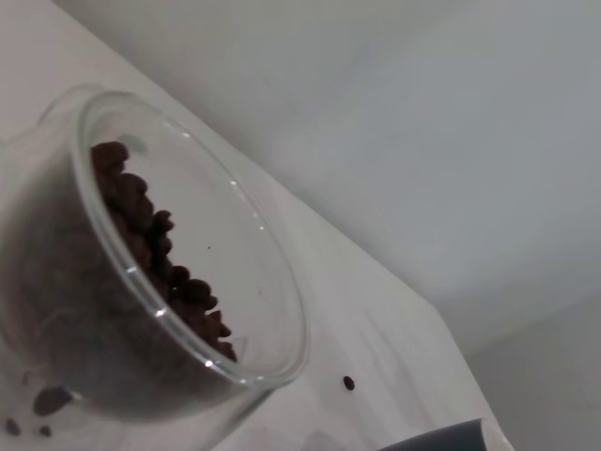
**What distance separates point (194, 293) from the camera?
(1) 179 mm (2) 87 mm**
1

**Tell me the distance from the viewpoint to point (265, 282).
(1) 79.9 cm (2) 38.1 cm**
2

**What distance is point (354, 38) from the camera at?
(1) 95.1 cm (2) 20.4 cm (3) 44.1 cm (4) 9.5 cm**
3

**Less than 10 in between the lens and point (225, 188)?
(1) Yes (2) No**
2

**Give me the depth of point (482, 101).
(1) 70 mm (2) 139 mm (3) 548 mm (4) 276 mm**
3

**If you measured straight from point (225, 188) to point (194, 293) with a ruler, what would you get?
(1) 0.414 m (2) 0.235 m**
2

